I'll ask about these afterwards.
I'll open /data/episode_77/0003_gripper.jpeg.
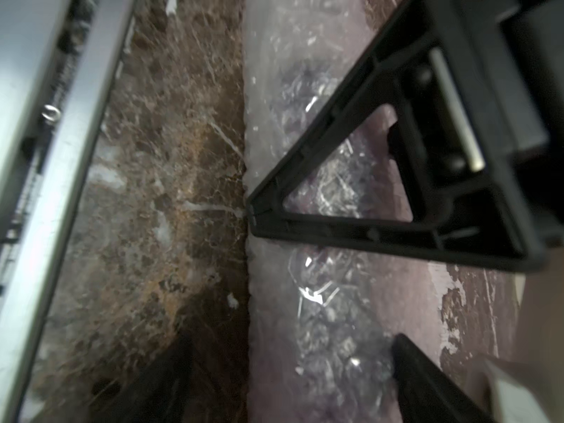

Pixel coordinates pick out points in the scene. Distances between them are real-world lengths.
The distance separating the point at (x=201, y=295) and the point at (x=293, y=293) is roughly 4.9 cm.
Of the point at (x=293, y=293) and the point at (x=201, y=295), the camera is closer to the point at (x=293, y=293).
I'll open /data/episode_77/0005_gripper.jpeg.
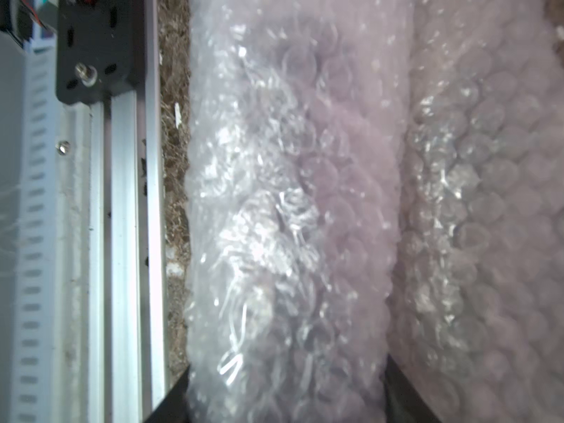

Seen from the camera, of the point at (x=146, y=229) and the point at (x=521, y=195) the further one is the point at (x=146, y=229).
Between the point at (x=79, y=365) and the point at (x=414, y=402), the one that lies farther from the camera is the point at (x=79, y=365).
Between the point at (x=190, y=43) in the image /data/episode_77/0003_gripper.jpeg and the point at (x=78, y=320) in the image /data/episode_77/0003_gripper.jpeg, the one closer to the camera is the point at (x=78, y=320) in the image /data/episode_77/0003_gripper.jpeg.
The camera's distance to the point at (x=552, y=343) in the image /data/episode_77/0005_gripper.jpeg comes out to 8.6 cm.
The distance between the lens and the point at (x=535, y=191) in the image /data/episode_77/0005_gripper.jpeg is 9.2 cm.
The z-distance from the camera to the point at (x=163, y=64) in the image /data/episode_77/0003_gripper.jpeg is 11.5 cm.
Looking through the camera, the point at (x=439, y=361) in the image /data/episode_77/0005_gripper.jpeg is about 9.7 cm away.
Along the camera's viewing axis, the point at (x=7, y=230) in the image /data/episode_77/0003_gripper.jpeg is 8.4 cm out.
